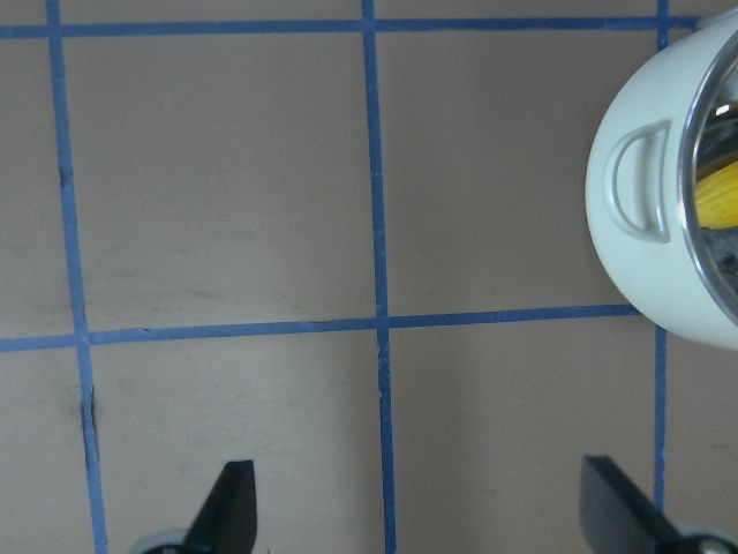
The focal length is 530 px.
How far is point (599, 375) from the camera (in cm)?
45.9
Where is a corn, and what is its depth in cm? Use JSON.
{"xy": [716, 193], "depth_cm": 37.8}
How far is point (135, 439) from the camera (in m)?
0.435
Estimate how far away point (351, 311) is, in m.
0.439
